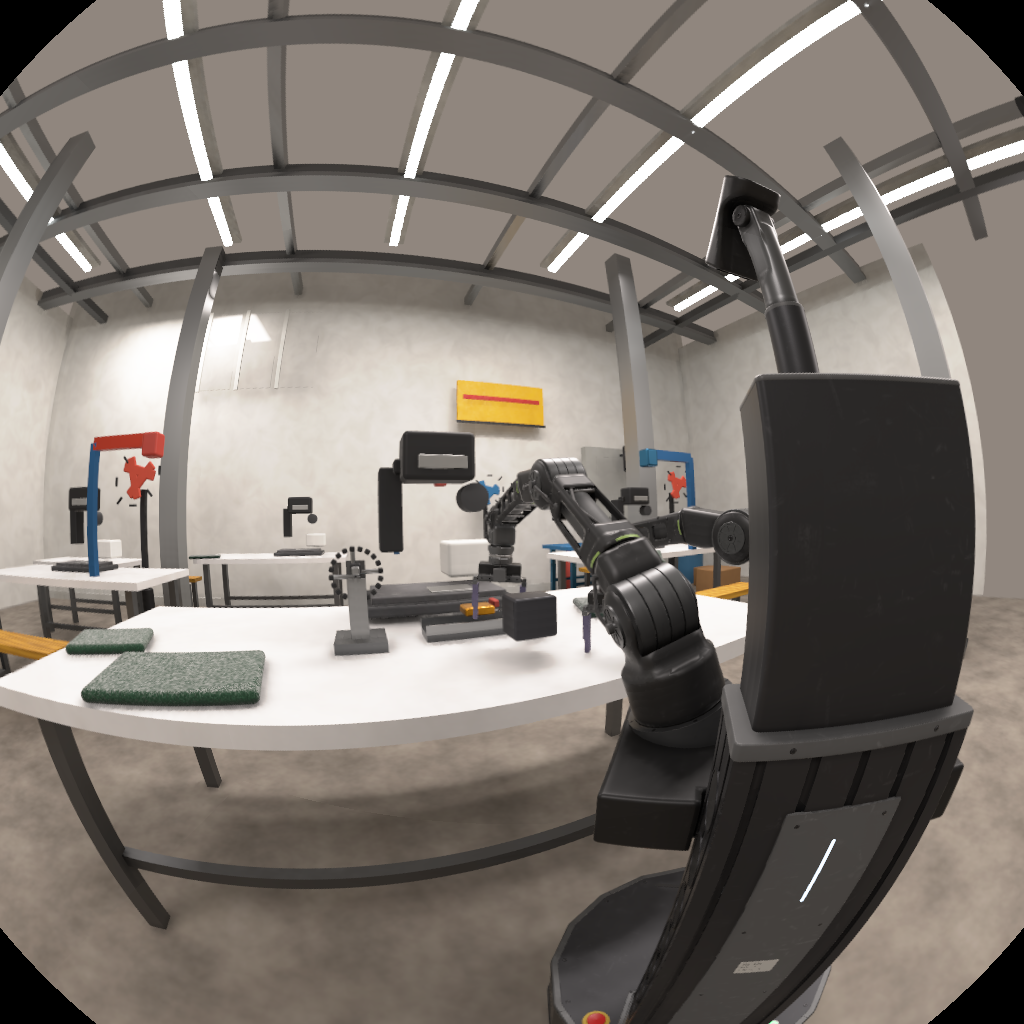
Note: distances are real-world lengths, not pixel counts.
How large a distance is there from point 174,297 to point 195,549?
163.52 inches

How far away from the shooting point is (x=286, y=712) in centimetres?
55.5

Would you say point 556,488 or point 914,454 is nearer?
point 914,454

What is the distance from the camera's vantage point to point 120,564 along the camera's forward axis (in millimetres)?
2512

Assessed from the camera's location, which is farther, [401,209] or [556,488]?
[401,209]

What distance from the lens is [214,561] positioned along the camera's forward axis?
322.7 cm

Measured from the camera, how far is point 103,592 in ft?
12.05

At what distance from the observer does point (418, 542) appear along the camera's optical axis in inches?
221.47

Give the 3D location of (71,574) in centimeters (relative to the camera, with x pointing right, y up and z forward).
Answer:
(-310.6, -44.1, 152.2)

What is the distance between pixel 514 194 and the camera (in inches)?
133.62

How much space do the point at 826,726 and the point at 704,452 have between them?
26.482 ft

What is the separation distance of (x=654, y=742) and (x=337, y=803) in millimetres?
1460

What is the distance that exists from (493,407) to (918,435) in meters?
5.93

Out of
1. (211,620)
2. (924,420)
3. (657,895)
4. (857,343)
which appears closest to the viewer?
(924,420)

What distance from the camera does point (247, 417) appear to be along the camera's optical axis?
472.3 cm

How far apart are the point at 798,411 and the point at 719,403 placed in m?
7.90

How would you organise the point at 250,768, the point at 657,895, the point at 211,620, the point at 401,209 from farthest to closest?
the point at 401,209, the point at 250,768, the point at 211,620, the point at 657,895

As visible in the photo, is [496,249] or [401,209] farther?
[496,249]

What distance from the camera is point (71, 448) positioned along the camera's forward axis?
344.1 centimetres

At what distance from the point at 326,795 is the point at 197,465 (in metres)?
5.25

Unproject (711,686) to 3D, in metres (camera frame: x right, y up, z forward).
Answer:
(0.252, -0.221, 0.426)

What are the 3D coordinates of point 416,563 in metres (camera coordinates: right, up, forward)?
(-1.380, -0.744, 5.603)

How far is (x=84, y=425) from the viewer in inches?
139.70
